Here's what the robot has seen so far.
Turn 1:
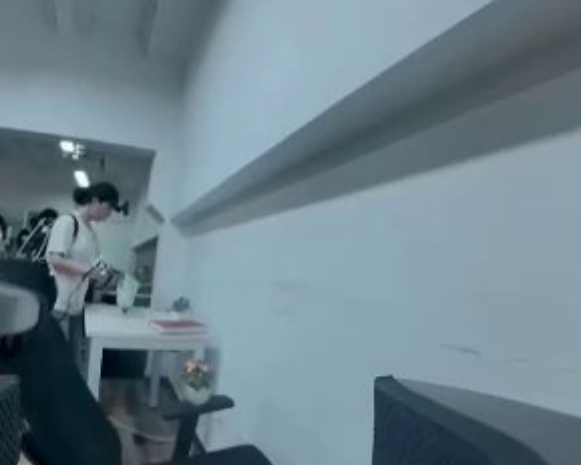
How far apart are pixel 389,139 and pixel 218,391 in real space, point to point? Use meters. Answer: 1.353
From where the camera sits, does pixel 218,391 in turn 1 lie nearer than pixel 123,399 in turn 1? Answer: Yes.
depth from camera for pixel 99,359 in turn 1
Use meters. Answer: 1.067
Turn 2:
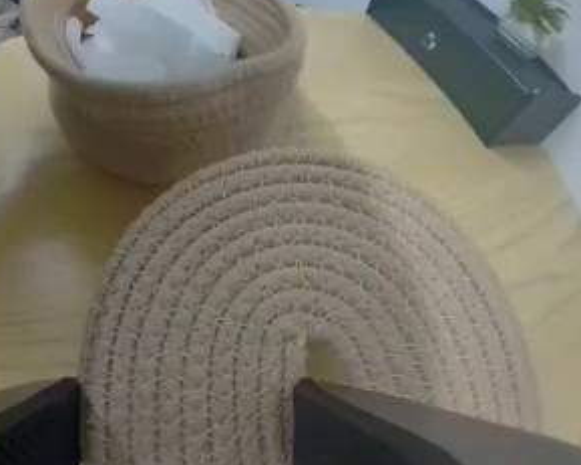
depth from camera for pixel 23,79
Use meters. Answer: 0.181
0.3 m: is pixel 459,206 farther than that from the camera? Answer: No.
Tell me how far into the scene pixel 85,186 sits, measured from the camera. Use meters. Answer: 0.159
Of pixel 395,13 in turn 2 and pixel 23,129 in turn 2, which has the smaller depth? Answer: pixel 23,129 in turn 2
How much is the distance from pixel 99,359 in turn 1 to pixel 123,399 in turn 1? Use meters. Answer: 1.069
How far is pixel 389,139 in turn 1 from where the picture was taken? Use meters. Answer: 0.749
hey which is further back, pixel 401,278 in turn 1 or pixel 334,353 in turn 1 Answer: pixel 334,353 in turn 1
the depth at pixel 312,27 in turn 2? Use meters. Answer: 0.320
